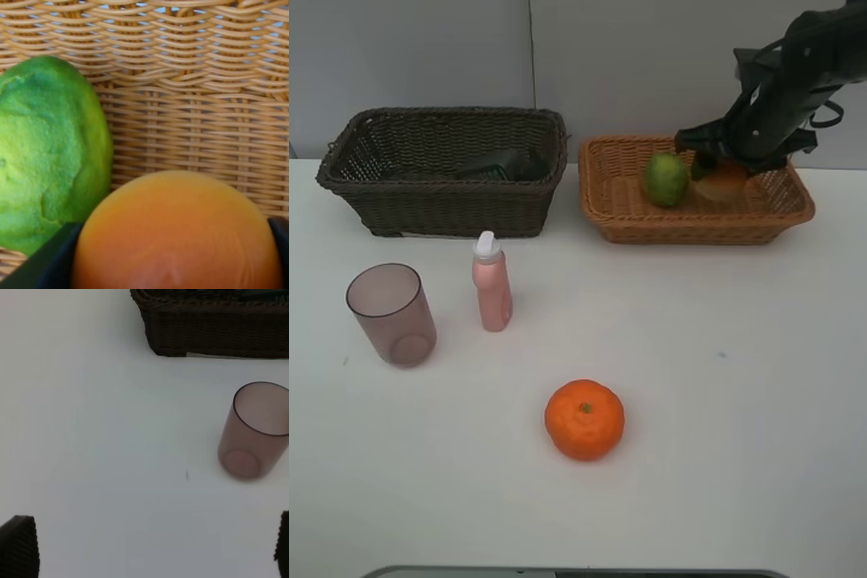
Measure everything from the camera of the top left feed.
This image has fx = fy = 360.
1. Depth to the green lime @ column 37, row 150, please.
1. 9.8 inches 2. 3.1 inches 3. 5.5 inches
3
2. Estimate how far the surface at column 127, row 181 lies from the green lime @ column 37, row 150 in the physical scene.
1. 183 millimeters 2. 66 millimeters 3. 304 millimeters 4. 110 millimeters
2
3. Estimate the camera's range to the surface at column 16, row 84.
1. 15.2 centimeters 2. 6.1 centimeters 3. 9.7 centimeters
1
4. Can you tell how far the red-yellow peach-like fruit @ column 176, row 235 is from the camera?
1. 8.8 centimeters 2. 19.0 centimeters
1
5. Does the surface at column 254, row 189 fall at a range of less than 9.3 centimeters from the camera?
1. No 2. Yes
1
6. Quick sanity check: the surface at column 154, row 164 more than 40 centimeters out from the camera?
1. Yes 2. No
2
